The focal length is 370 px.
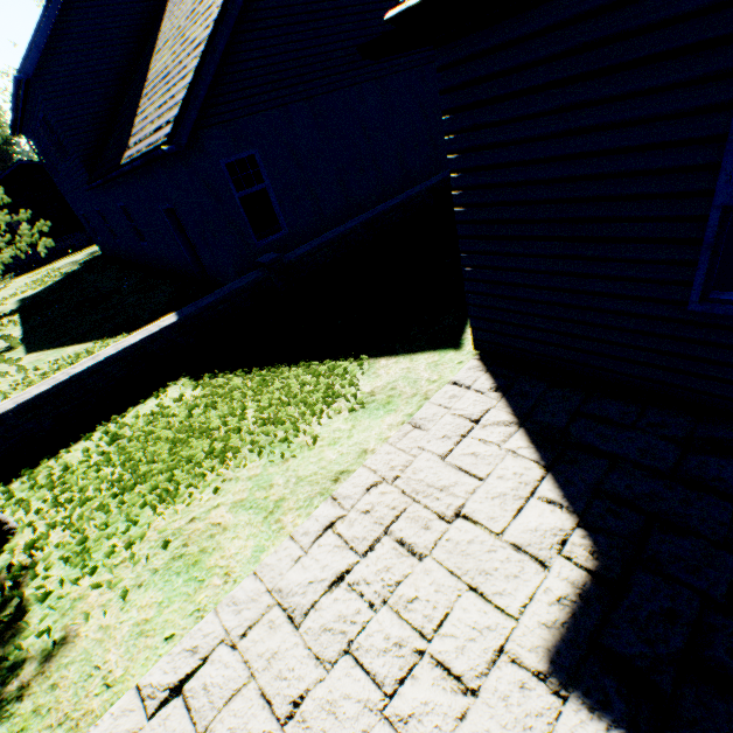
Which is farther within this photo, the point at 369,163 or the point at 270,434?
the point at 369,163

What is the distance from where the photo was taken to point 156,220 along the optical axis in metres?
11.6

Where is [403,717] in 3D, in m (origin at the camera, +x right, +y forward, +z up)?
(0.22, 2.22, -2.08)

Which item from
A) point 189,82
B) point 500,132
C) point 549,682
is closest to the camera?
point 549,682

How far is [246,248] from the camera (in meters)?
9.43

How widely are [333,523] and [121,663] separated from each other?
1.90 m

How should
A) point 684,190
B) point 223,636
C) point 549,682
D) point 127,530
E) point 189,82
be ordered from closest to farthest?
point 549,682 → point 684,190 → point 223,636 → point 127,530 → point 189,82

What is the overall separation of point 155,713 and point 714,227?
5111 mm

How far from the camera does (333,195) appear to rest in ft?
35.2

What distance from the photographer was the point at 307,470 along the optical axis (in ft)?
13.2

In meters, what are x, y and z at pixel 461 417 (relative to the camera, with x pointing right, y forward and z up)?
(1.02, 4.05, -0.55)

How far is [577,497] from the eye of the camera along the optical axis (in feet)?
9.86

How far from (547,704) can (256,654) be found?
192 centimetres

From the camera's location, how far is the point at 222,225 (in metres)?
8.90

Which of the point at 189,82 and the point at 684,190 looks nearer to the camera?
the point at 684,190

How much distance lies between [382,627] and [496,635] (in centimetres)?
77

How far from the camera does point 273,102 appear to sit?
8.97 meters

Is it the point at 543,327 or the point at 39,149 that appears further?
the point at 39,149

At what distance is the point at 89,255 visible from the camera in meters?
25.1

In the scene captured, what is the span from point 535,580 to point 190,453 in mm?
3994

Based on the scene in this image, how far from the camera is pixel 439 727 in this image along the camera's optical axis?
214 cm

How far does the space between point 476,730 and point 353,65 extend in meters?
13.0

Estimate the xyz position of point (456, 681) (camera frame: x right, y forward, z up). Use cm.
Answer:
(55, 229, -193)
